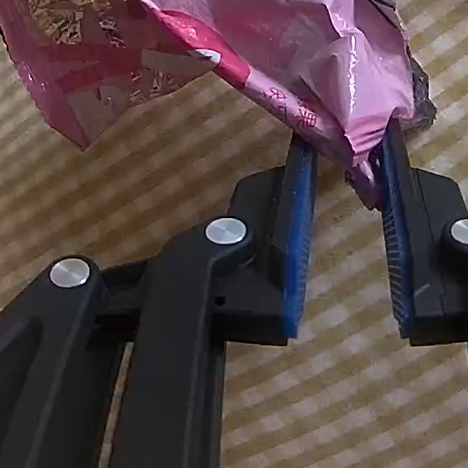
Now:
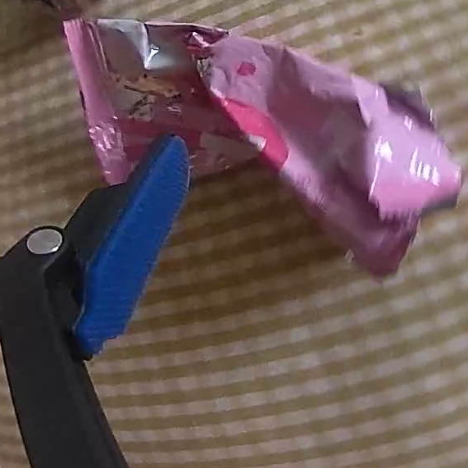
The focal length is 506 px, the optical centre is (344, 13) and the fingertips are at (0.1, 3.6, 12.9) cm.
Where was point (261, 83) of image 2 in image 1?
out of view
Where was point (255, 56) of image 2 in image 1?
out of view
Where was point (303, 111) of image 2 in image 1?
[259, 21]
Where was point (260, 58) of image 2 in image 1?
out of view
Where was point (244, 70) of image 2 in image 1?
out of view
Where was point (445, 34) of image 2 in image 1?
out of view
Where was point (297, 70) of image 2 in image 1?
out of view
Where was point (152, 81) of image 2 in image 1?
out of view
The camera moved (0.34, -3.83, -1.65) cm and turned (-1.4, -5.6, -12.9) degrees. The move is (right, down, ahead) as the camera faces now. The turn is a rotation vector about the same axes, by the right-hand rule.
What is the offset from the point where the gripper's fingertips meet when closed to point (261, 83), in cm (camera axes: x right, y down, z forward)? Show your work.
Same point in image 1: out of view, so can't triangulate
Depth ≈ 13.7 cm
Right of the camera = (x - centre x) × depth / focal length = (261 - 344) × 13.7 / 506 = -2.2 cm
Down from the camera = (y - centre y) × depth / focal length = (83 - 13) × 13.7 / 506 = 1.9 cm
From the fingertips = (right, down, depth) - fingertips = (-2.2, 1.9, 13.7) - (0.1, 3.6, 12.9) = (-2.3, -1.7, 0.8) cm
Would closing now pinch that exact spot? maybe
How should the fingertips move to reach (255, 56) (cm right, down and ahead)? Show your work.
Same point in image 1: out of view, so can't triangulate
Depth ≈ 13.9 cm
Right of the camera = (x - centre x) × depth / focal length = (255 - 344) × 13.9 / 506 = -2.4 cm
Down from the camera = (y - centre y) × depth / focal length = (56 - 13) × 13.9 / 506 = 1.2 cm
From the fingertips = (right, down, depth) - fingertips = (-2.4, 1.2, 13.9) - (0.1, 3.6, 12.9) = (-2.5, -2.4, 1.0) cm
Would closing now pinch that exact spot? no
